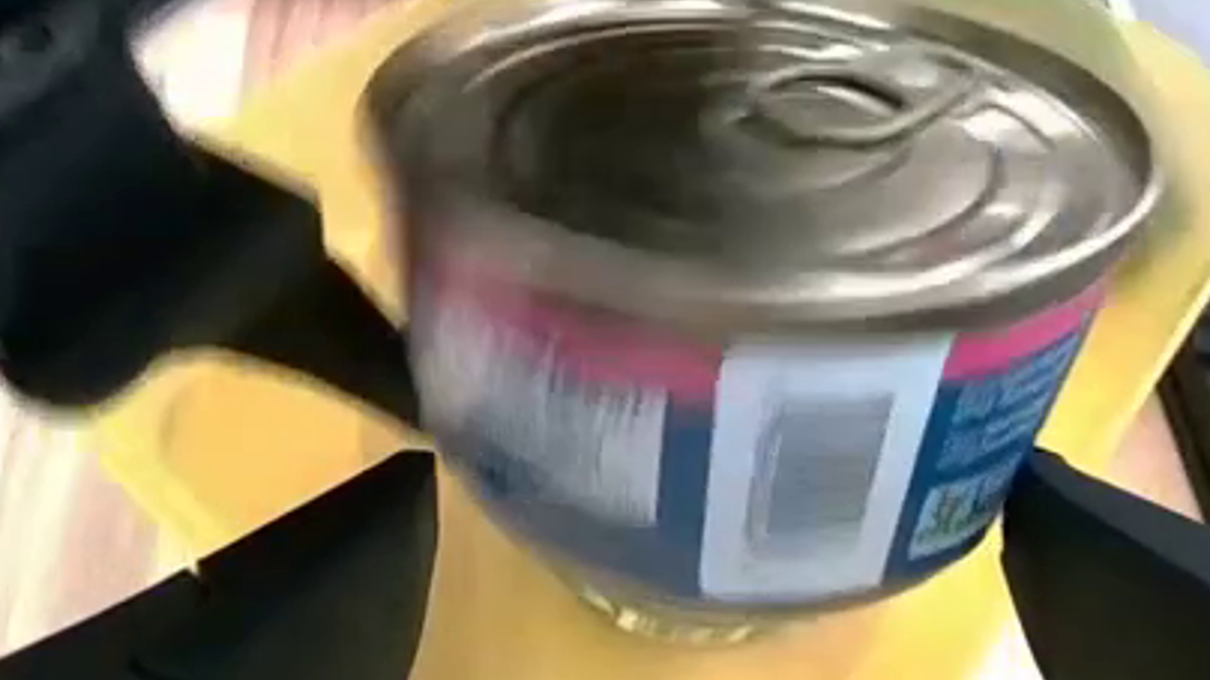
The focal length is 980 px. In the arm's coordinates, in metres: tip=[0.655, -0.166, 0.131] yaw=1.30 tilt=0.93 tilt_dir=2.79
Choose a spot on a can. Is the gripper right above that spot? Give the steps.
Can: at (783, 396)
Spot straight below the gripper: (724, 492)
Gap right in the image: about -0.002 m
Gap up in the image: about -0.005 m, ignoring height (the point only appears above the landing spot because of the viewpoint)
Image right, in the arm's axes = (cos(yaw), sin(yaw)) = (cos(1.30), sin(1.30)) = (0.267, 0.964)
Image up, in the arm's axes = (-sin(yaw), cos(yaw)) = (-0.964, 0.267)
Move = gap right * image right + gap up * image up = -0.002 * (0.267, 0.964) + (-0.005) * (-0.964, 0.267) = (0.004, -0.003) m
Goal = tip + move = (0.655, -0.166) + (0.004, -0.003) = (0.659, -0.169) m
Distance to move = sqrt(0.004^2 + (-0.003)^2) = 0.005 m
Lined up (within 0.02 m)? 0.005 < 0.02, so yes
